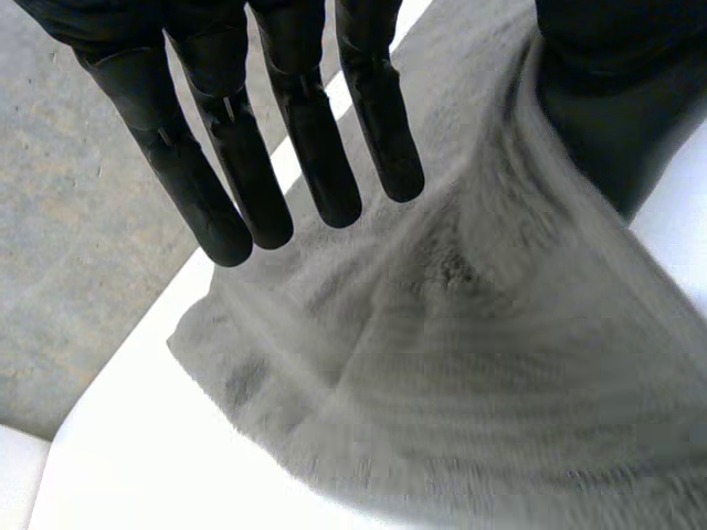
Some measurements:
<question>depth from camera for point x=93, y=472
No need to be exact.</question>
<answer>~0.39 m</answer>
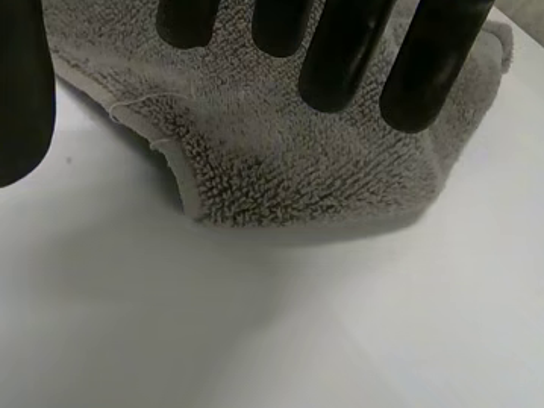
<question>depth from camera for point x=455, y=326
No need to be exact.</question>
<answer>~0.25 m</answer>
